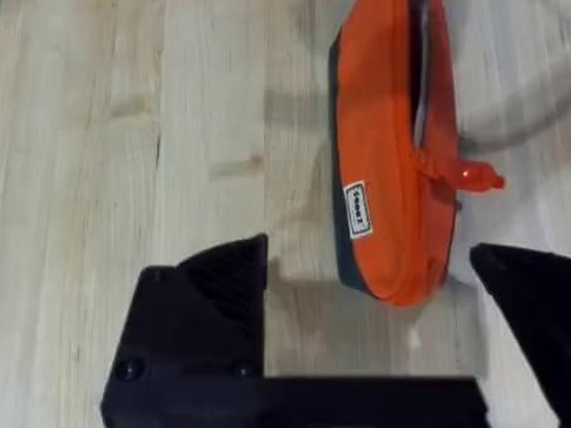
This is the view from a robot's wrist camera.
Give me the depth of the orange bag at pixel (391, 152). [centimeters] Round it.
approx. 27 centimeters
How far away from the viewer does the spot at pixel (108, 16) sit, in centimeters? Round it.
approx. 42 centimeters
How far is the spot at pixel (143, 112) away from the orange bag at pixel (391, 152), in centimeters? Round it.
approx. 23 centimeters
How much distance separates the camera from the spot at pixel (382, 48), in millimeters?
approx. 296 millimeters
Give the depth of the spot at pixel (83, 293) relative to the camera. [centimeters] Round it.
approx. 36 centimeters
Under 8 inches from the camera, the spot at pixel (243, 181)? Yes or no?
no
